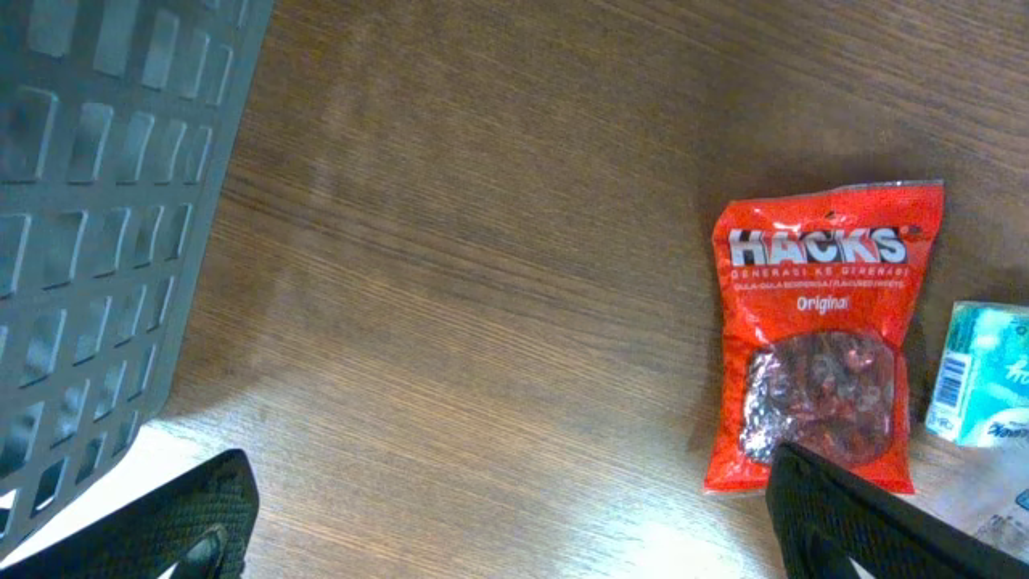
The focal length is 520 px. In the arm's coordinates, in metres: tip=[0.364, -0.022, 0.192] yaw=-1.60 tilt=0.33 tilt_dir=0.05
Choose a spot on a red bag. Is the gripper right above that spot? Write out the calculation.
Red bag: pixel (820, 254)
Going straight down, the gripper lands at: (523, 304)
Error right in the image ≈ 0.148 m
Error up in the image ≈ 0.032 m
Image right, in the arm's axes = (cos(yaw), sin(yaw)) = (cos(-1.60), sin(-1.60)) = (-0.029, -1.000)
Image up, in the arm's axes = (-sin(yaw), cos(yaw)) = (1.000, -0.029)
Move = error right × image right + error up × image up = 0.148 × (-0.029, -1.000) + 0.032 × (1.000, -0.029) = (0.028, -0.149) m
Goal = tip + move = (0.364, -0.022) + (0.028, -0.149) = (0.392, -0.171) m
Distance to move = √(0.028² + (-0.149)²) = 0.152 m
Lined up (within 0.02 m)? 0.152 ≥ 0.02, so no
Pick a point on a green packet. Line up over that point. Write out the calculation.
Green packet: pixel (981, 396)
Going straight down, the gripper lands at: (523, 304)
Error right in the image ≈ 0.239 m
Error up in the image ≈ -0.040 m
Image right, in the arm's axes = (cos(yaw), sin(yaw)) = (cos(-1.60), sin(-1.60)) = (-0.029, -1.000)
Image up, in the arm's axes = (-sin(yaw), cos(yaw)) = (1.000, -0.029)
Move = error right × image right + error up × image up = 0.239 × (-0.029, -1.000) + (-0.040) × (1.000, -0.029) = (-0.047, -0.238) m
Goal = tip + move = (0.364, -0.022) + (-0.047, -0.238) = (0.317, -0.260) m
Distance to move = √((-0.047)² + (-0.238)²) = 0.243 m
Lined up before the move (within 0.02 m)? 0.243 ≥ 0.02, so no
